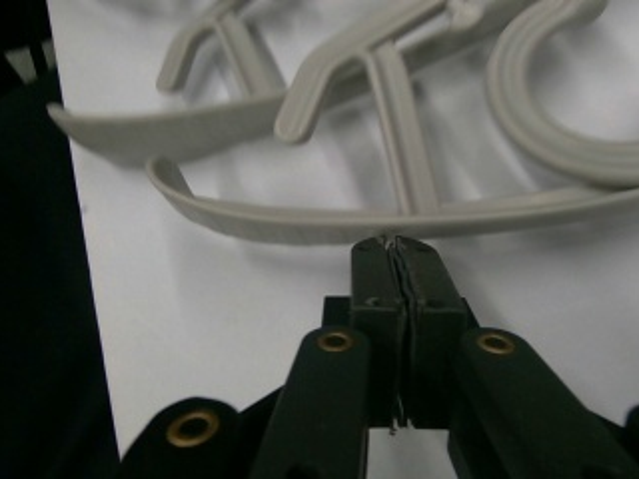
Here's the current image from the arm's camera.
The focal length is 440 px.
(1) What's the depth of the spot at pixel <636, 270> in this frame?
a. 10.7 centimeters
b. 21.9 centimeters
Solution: a
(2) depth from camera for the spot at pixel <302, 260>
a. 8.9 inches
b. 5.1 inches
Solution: b
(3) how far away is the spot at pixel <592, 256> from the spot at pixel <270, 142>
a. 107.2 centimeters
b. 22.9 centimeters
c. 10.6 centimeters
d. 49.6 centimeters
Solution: c
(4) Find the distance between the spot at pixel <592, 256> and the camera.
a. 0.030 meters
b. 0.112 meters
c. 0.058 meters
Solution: b
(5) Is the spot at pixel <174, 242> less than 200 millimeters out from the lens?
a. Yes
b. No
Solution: a
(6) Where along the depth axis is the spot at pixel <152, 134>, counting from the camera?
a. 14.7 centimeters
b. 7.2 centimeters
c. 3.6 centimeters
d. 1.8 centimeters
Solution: a
